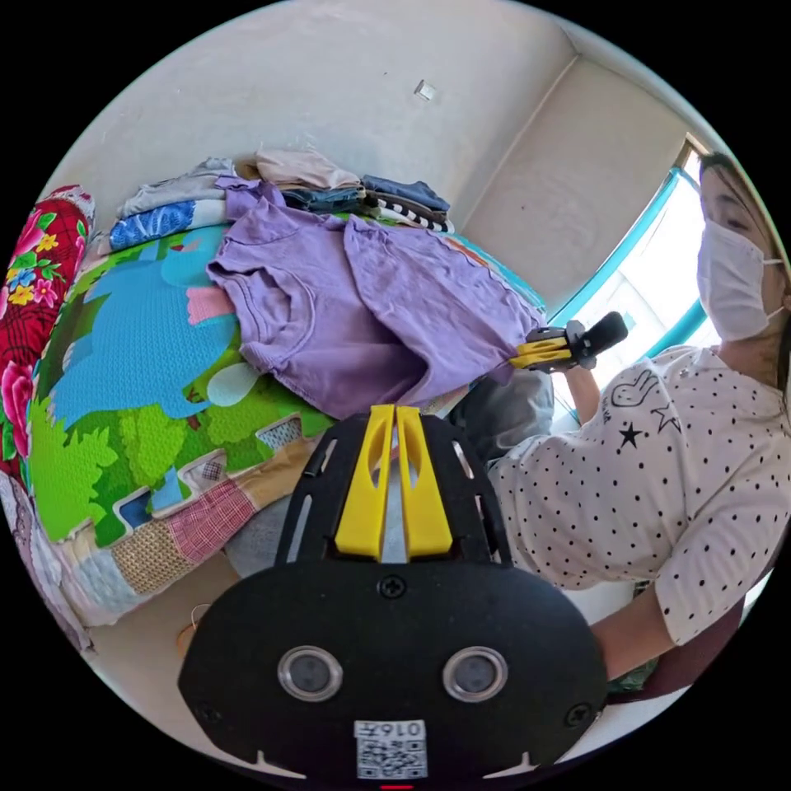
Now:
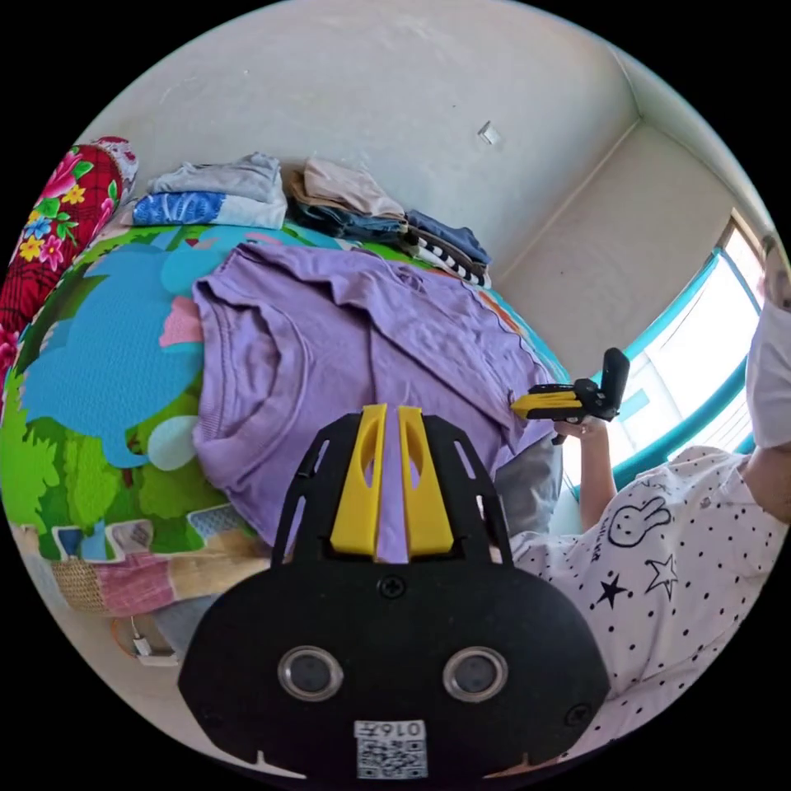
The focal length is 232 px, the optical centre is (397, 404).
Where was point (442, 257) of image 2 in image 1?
[403, 212]
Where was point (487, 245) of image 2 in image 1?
[443, 193]
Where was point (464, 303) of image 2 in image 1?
[431, 248]
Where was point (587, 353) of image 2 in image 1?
[560, 280]
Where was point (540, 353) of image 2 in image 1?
[511, 282]
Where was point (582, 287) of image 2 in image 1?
[545, 219]
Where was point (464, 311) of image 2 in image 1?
[432, 254]
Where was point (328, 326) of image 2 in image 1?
[321, 275]
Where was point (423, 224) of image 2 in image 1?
[379, 186]
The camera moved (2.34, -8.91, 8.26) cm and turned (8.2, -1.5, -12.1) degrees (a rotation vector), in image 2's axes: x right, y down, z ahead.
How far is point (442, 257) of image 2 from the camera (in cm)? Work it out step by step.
In image 1: (403, 212)
Lens distortion: too large to triangulate
Depth by eye ≈ 90.2 cm
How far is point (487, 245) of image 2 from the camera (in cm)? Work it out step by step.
In image 1: (443, 193)
Lens distortion: too large to triangulate
Depth by eye ≈ 156.6 cm
